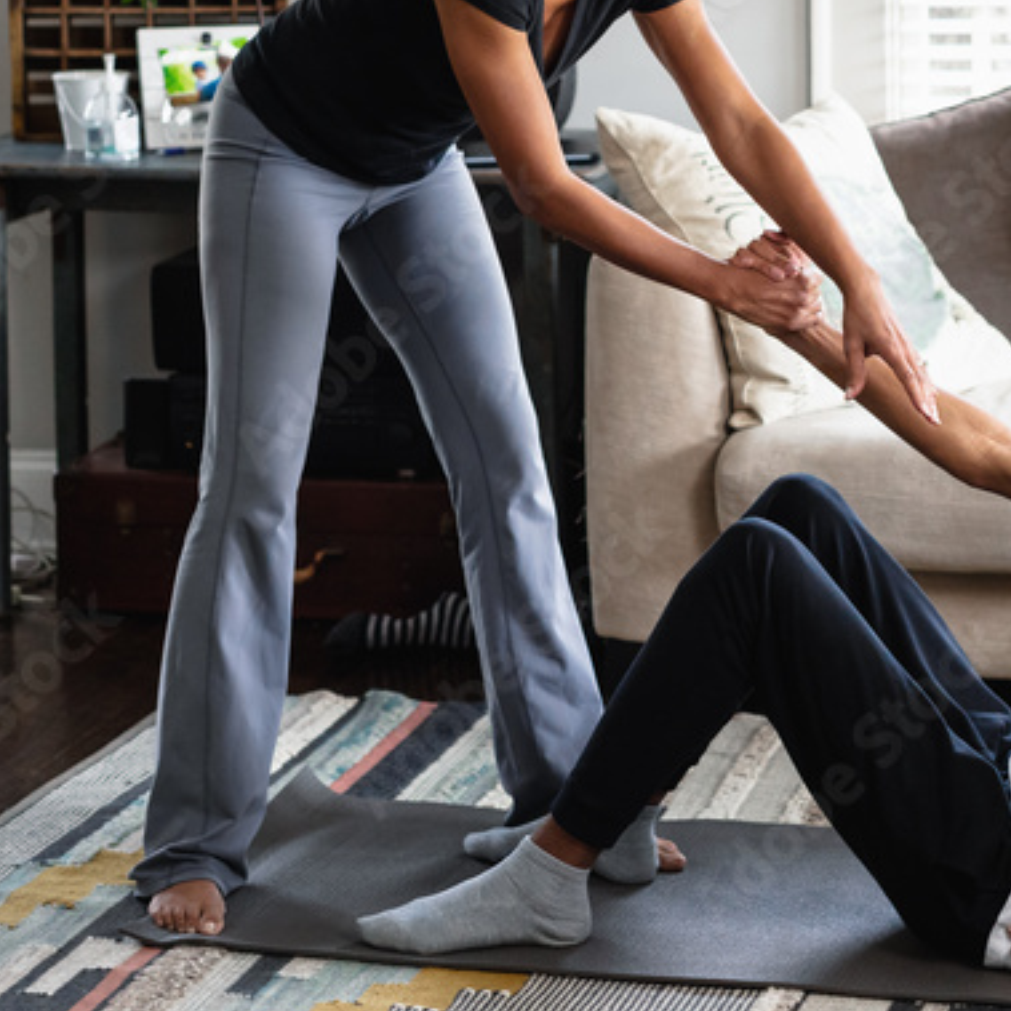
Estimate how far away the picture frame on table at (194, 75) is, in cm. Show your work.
Opposite edges: (198, 26), (198, 150)
True span ≈ 19.7 cm
Apparent span = 150 − 26 = 124 px
Focal length ≈ 2440 px
Depth = focal length × true span ÷ apparent span = 2440 × 19.7 ÷ 124 = 387.6 cm
